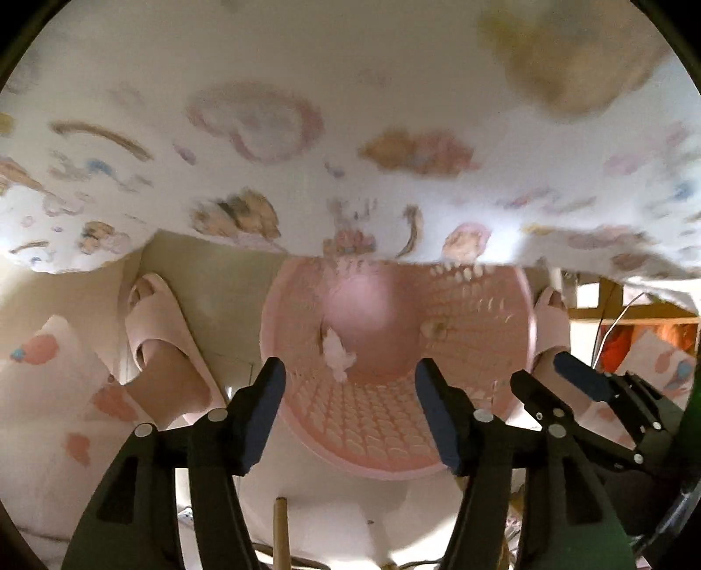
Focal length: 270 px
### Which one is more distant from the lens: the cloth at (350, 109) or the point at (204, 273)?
The point at (204, 273), I'd say.

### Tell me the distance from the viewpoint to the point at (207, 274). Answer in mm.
It's 393mm away.

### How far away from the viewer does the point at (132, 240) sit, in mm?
Estimated at 172mm.

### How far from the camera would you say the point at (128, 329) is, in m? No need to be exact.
Maybe 0.31m.

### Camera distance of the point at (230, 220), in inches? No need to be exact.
Approximately 4in.

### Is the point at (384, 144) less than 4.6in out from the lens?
Yes.

